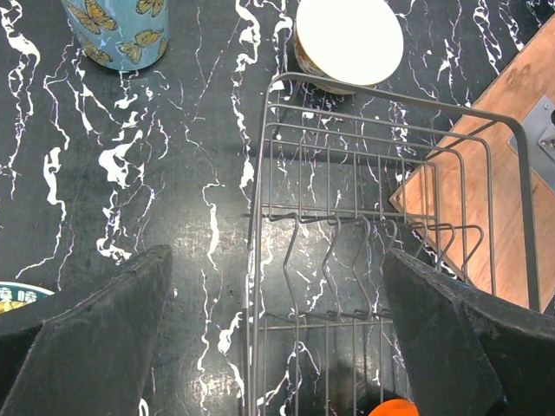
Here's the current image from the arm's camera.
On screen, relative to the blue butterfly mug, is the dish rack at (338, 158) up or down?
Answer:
down
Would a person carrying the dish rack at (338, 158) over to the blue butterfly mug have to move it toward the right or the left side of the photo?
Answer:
left
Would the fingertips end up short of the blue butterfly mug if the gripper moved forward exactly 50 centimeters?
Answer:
no
